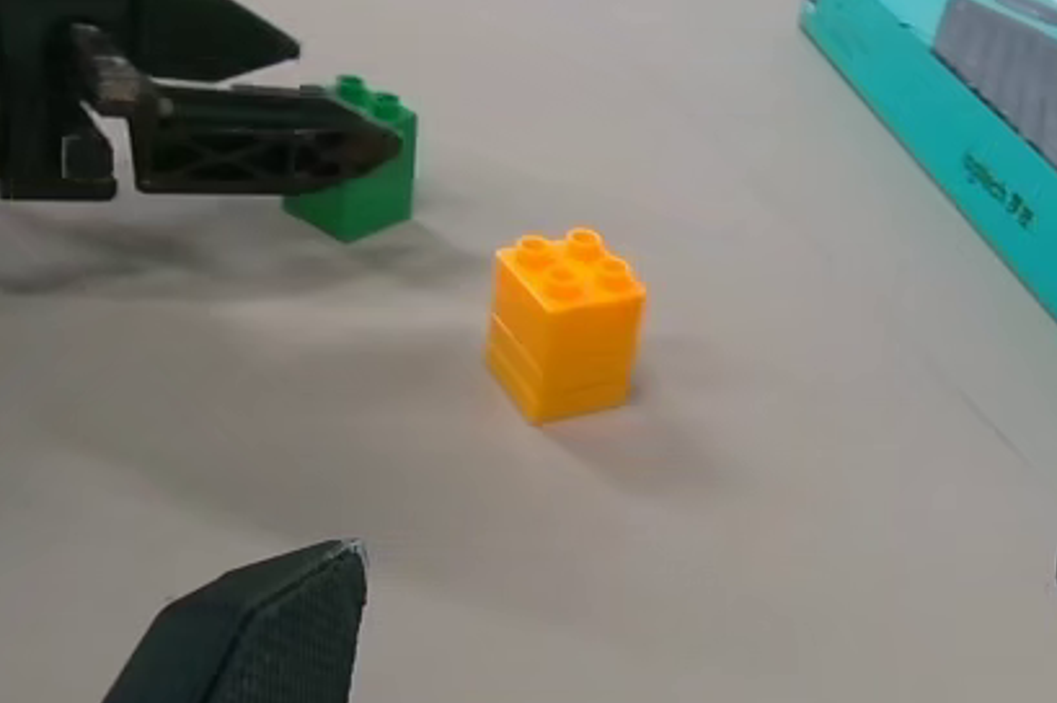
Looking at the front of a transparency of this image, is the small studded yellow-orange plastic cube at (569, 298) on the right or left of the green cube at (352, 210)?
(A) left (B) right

(B)

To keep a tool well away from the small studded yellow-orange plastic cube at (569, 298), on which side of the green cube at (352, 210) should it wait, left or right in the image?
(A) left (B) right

(A)

